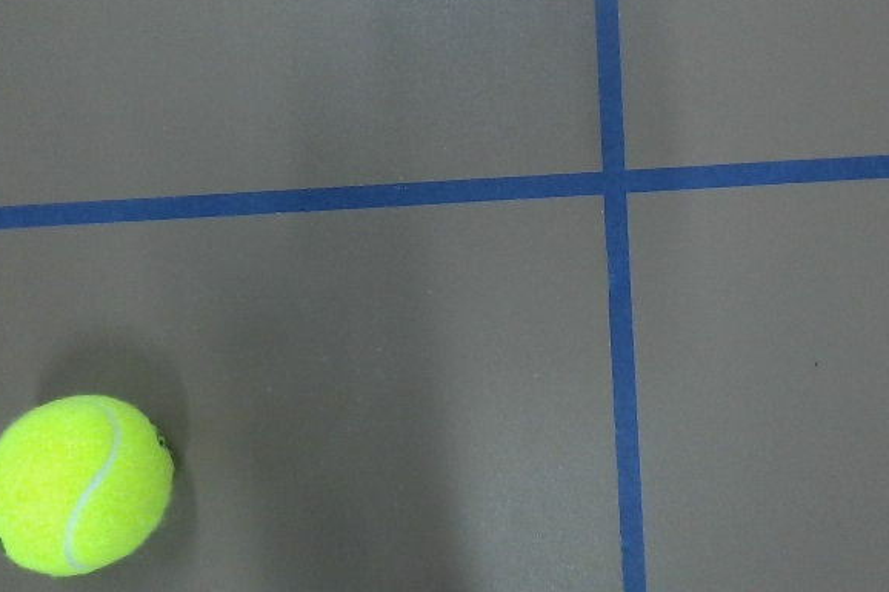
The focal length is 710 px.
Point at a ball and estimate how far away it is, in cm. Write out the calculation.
Position in the image: (73, 485)
Edges: (17, 420), (135, 549)
Size in the image = √((135 − 17)² + (549 − 420)²) = 175 px
Actual size ≈ 6.8 cm
Depth = focal length × actual size ÷ size in the image = 710 × 6.8 ÷ 175 = 27.6 cm
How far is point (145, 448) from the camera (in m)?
0.279
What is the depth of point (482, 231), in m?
0.316
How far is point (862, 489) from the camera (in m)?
0.315
